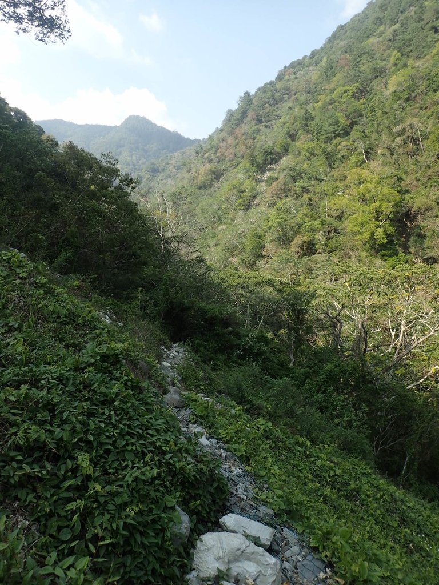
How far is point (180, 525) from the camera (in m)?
2.420
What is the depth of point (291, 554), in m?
2.775
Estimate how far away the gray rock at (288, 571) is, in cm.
260.7
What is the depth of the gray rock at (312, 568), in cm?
268.9
